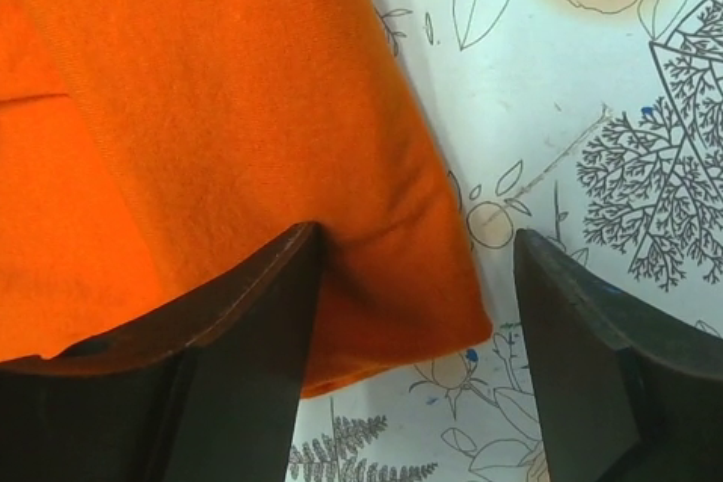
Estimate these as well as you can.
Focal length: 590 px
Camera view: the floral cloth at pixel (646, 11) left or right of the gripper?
right
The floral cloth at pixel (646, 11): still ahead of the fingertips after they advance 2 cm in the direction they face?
yes
